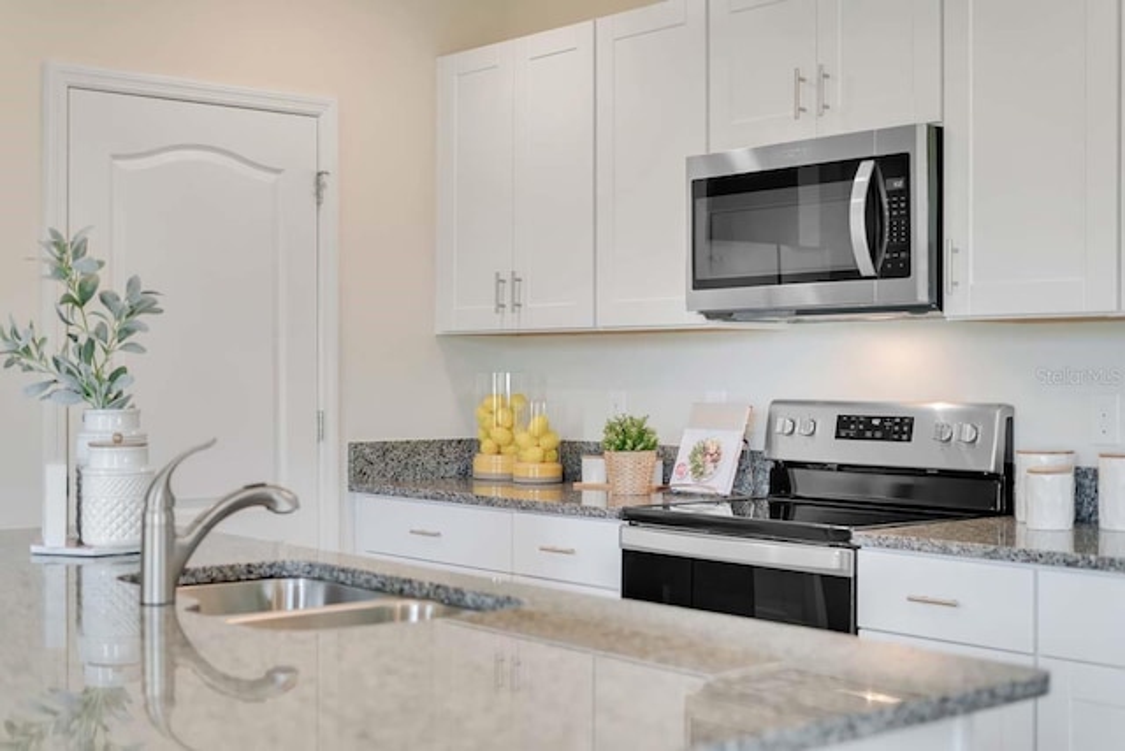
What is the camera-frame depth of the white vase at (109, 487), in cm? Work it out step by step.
Edge pixels: (113, 408), (115, 550)
Real size across the view ~ 25.5 cm
Size in pixels = sqrt((115 - 113)**2 + (550 - 408)**2) = 142 px
Focal length ~ 1440 px
Depth = focal length * real size / size in pixels = 1440 * 25.5 / 142 = 258.6 cm
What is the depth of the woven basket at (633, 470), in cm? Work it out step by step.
Edge pixels: (604, 464), (657, 464)
Real size across the view ~ 14.8 cm
Size in pixels = 657 - 604 = 53 px
Depth = focal length * real size / size in pixels = 1440 * 14.8 / 53 = 402.1 cm
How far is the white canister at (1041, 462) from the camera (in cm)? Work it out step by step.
Edge pixels: (1024, 449), (1024, 522)
Real size across the view ~ 16.1 cm
Size in pixels = 522 - 449 = 73 px
Depth = focal length * real size / size in pixels = 1440 * 16.1 / 73 = 317.6 cm
